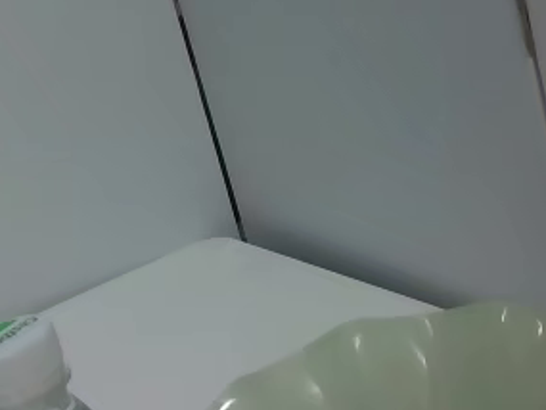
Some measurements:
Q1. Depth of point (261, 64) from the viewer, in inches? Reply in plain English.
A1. Relative to the camera, point (261, 64) sits at a depth of 32.7 in.

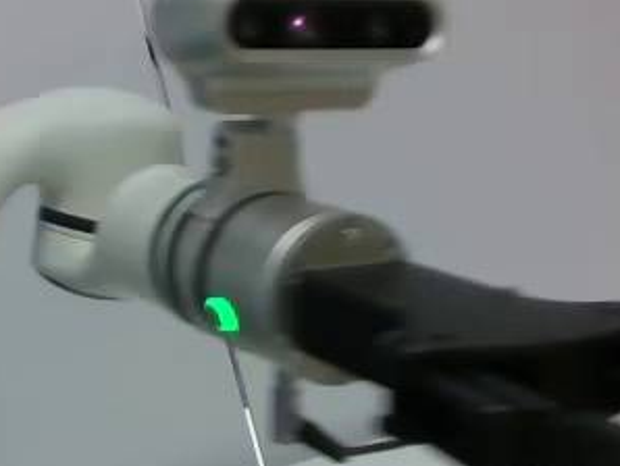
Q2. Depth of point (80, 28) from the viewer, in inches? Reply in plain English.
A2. Relative to the camera, point (80, 28) sits at a depth of 32.3 in.

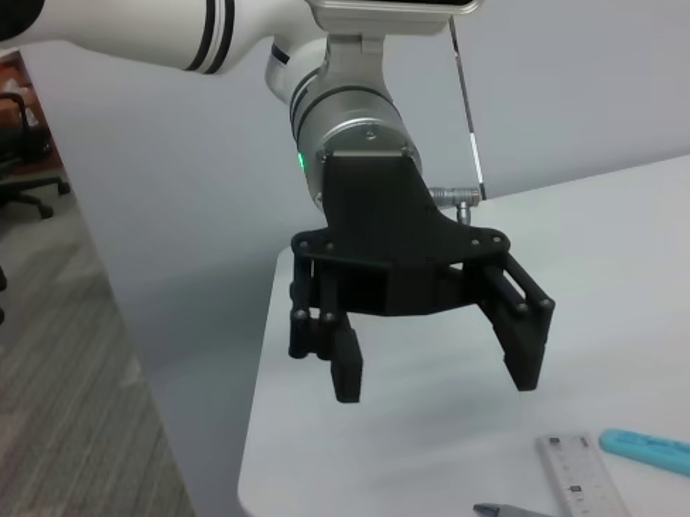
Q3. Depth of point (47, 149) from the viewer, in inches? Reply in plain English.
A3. Relative to the camera, point (47, 149) sits at a depth of 211.8 in.

